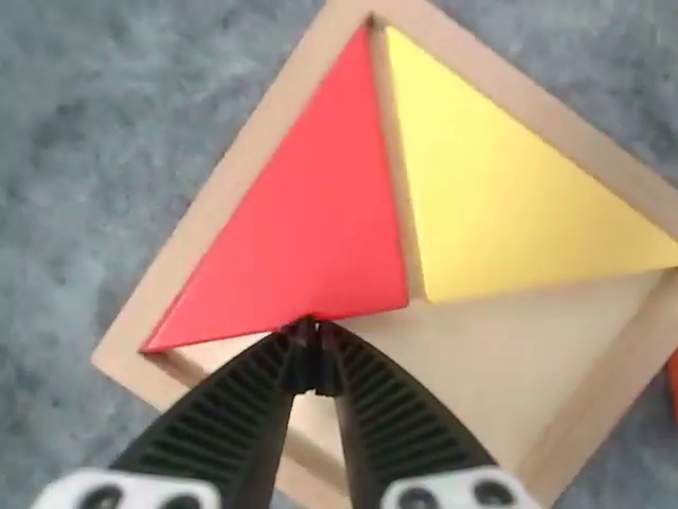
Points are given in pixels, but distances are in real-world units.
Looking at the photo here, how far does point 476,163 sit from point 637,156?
0.044 m

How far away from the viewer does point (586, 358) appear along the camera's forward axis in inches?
5.12

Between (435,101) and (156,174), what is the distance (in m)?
0.074

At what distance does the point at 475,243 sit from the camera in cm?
12.0

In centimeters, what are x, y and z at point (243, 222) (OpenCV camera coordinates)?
(-2.7, -0.8, 12.1)

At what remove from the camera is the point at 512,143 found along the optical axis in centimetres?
11.8

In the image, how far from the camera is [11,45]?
121mm

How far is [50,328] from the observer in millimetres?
128

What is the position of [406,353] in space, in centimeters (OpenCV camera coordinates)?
(1.6, 2.7, 13.0)

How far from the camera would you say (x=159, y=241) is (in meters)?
0.126

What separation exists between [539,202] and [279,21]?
0.079m

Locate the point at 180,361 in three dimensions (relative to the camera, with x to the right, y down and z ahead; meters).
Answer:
(-0.045, 0.029, 0.129)

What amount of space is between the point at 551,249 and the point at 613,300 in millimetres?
25

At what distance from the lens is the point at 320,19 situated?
116 mm

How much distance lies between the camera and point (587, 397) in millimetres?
130

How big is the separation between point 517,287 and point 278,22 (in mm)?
90

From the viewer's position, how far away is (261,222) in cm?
12.1

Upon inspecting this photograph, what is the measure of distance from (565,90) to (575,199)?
2.9 cm
